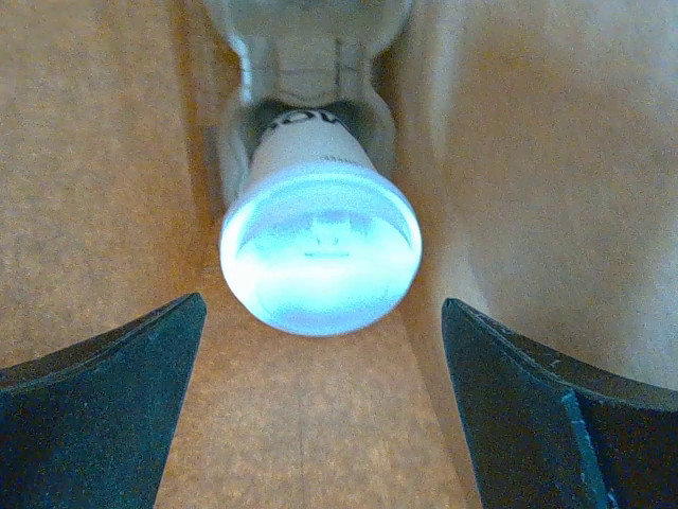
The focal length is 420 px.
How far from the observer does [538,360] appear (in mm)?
89

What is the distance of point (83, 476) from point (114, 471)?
1.3 centimetres

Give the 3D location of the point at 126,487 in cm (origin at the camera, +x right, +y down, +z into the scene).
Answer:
(-5.0, 5.5, 9.8)

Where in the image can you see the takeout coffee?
[320,249]

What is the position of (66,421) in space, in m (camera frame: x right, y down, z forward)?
(-0.050, 0.030, 0.076)

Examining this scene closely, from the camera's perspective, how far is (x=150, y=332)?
11.0 centimetres

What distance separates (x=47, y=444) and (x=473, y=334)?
0.100 meters

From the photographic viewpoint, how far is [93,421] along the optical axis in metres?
0.084

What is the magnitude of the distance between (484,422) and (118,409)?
0.293 ft

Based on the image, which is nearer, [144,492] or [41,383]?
[41,383]

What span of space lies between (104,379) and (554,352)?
10.1 cm

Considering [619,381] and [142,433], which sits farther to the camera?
[142,433]

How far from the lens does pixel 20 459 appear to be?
0.065 m

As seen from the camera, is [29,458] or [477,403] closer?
[29,458]

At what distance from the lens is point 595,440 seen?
6.1cm

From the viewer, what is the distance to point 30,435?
0.067 metres

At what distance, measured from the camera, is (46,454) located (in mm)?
71

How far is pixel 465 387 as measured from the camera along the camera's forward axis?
12.3 centimetres
